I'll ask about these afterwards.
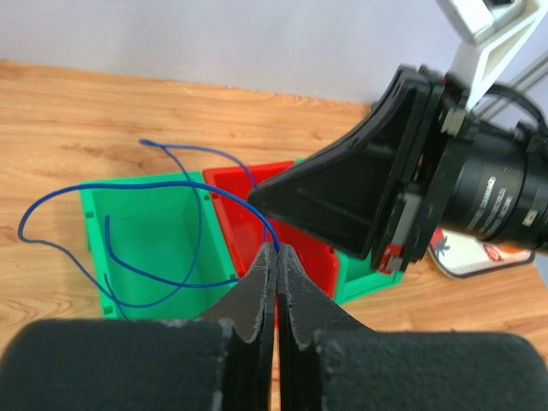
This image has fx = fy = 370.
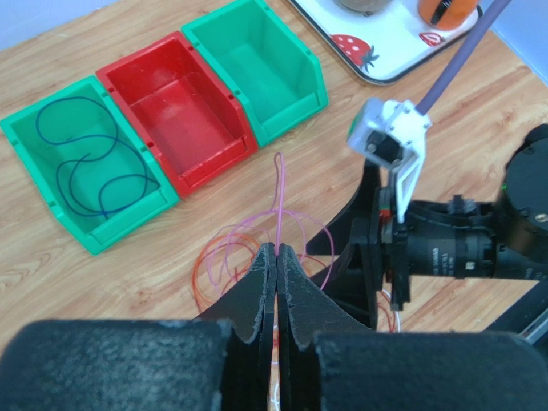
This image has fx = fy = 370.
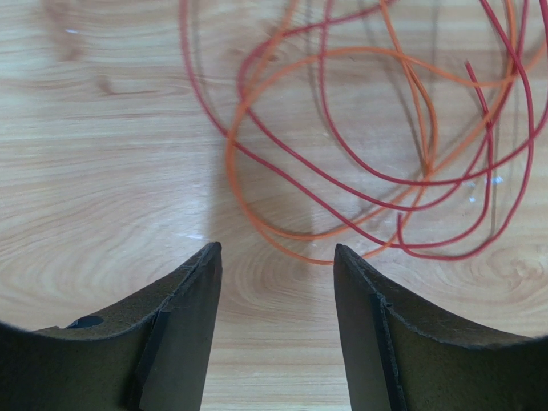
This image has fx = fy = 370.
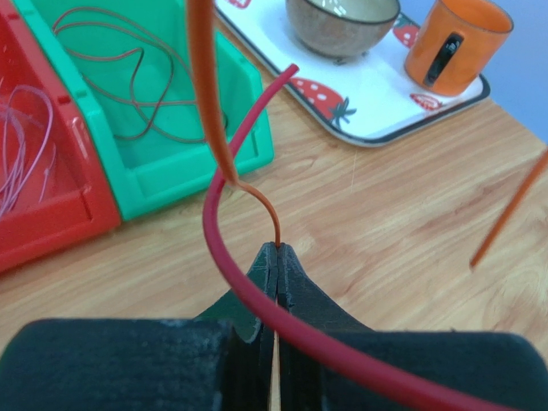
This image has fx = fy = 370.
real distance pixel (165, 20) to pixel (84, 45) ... 7.1 centimetres
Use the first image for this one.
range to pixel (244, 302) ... 8.7 centimetres
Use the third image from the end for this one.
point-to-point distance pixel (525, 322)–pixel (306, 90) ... 42.4 centimetres
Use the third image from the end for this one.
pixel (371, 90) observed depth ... 56.5 centimetres
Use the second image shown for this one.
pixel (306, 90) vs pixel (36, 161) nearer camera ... pixel (36, 161)
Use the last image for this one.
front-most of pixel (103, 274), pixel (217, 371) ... pixel (217, 371)
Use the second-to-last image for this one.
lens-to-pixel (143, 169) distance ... 17.2 centimetres
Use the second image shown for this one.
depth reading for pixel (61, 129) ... 48.0 centimetres
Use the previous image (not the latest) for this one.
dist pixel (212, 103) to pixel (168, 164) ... 3.4 centimetres
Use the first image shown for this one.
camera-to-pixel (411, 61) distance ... 63.8 centimetres
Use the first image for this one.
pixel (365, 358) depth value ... 3.1 centimetres
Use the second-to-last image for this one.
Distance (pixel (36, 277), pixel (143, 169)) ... 7.5 centimetres
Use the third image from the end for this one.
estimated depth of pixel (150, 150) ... 42.4 centimetres
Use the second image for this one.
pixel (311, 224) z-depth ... 49.1 centimetres
